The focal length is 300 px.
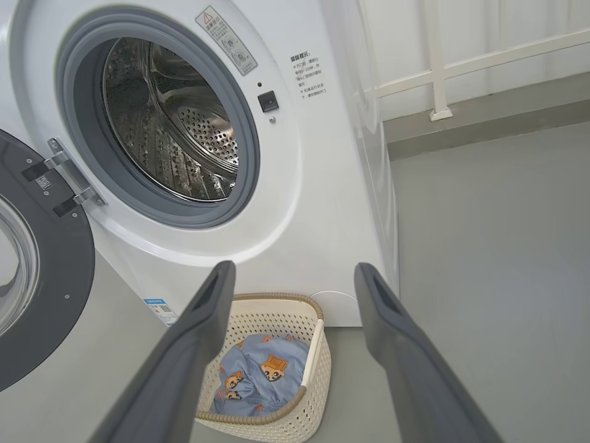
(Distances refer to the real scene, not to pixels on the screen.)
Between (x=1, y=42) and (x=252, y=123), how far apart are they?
0.36 meters

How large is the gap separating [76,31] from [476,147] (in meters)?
1.09

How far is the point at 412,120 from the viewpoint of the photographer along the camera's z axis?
1099 millimetres

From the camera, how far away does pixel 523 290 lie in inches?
21.46

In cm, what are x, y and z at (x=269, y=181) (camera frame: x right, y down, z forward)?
(-3.8, -5.7, 43.2)

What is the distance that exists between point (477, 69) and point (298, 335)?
0.98 m

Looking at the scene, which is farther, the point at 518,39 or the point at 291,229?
the point at 518,39

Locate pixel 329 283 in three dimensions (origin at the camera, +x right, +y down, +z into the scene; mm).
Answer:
(57, 106, 511)

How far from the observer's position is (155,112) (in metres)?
0.60

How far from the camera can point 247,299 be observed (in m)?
0.58

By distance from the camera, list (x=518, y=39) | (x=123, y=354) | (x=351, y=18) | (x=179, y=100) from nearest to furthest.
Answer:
(x=351, y=18), (x=179, y=100), (x=123, y=354), (x=518, y=39)

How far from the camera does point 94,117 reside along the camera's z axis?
0.47m

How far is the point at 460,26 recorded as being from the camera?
0.90 metres

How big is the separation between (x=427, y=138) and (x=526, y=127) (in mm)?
315

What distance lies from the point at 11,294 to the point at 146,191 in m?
0.26

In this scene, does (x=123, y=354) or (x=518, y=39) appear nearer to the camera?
(x=123, y=354)

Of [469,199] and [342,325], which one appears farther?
[469,199]

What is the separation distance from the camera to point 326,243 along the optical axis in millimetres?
456

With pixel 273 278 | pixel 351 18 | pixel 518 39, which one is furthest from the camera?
pixel 518 39

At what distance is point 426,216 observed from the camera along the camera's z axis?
0.80 m

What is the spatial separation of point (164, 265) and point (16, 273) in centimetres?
22.8

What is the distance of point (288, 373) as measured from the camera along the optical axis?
479 millimetres

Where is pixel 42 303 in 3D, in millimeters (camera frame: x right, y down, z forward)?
(-415, 134, 469)
